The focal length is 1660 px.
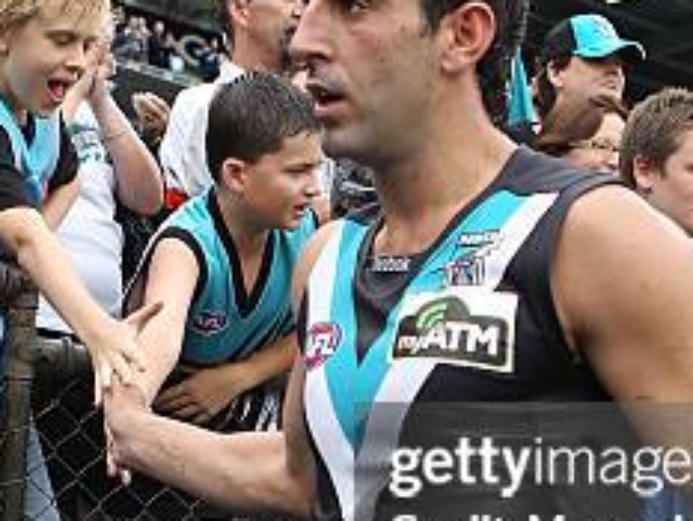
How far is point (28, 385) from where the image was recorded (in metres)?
3.95

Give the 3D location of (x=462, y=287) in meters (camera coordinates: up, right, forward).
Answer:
(-0.03, 0.15, 2.14)

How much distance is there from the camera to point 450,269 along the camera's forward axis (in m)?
2.17

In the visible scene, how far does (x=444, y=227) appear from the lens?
2254 mm

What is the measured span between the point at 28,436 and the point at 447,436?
80.6 inches

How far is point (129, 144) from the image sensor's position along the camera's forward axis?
16.3 ft

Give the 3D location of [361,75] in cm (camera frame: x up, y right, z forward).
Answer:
(25, 2, 230)

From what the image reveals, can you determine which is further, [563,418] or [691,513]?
[691,513]

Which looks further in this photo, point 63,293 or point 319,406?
point 63,293

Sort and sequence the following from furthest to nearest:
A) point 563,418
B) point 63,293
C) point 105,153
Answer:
point 105,153 → point 63,293 → point 563,418

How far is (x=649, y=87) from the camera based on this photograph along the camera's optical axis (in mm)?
34908

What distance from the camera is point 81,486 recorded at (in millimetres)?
4275

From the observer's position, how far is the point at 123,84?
23131mm

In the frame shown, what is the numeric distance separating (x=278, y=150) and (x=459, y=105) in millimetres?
1826

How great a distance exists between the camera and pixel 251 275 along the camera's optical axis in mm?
4184

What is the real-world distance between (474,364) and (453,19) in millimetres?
527

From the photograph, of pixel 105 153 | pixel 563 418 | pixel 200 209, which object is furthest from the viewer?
pixel 105 153

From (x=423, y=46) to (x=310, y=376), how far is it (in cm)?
48

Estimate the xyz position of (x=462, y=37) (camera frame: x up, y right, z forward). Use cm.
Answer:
(31, 16, 236)

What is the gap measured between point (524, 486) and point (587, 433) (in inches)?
4.1

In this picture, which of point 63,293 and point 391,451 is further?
point 63,293

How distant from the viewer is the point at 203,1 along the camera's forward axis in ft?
95.2

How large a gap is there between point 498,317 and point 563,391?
0.13m
